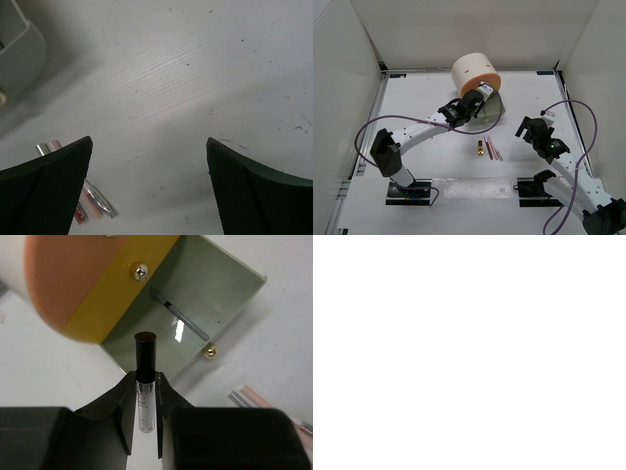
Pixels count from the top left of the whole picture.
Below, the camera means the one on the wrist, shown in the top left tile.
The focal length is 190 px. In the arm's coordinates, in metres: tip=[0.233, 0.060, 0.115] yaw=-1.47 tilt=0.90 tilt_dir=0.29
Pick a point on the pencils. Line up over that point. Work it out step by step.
Pencils: pixel (90, 203)
Where the gripper would land: (170, 132)
Offset right in the image ≈ -0.113 m
Offset up in the image ≈ -0.105 m
Image right, in the arm's axes = (cos(yaw), sin(yaw)) = (cos(-1.47), sin(-1.47)) = (0.101, -0.995)
Image up, in the arm's axes = (-sin(yaw), cos(yaw)) = (0.995, 0.101)
Move = offset right × image right + offset up × image up = -0.113 × (0.101, -0.995) + (-0.105) × (0.995, 0.101) = (-0.116, 0.102) m
New position = tip + move = (0.233, 0.060) + (-0.116, 0.102) = (0.117, 0.162) m
Distance to move = √((-0.116)² + 0.102²) = 0.154 m
Lined up to begin with (within 0.02 m)? 0.154 ≥ 0.02, so no
